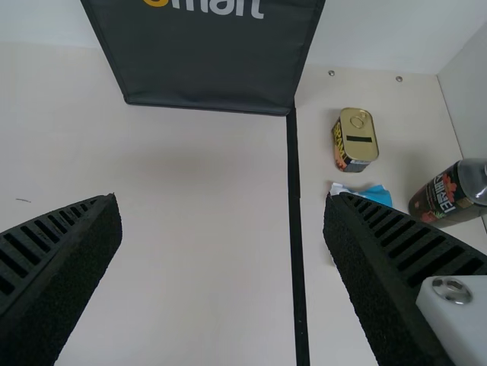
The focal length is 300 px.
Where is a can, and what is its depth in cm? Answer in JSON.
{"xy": [354, 133], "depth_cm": 47.6}
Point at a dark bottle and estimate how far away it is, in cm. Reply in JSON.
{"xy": [453, 198], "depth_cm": 38.2}
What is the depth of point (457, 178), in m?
0.374
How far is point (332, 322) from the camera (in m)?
0.400
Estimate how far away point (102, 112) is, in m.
0.512
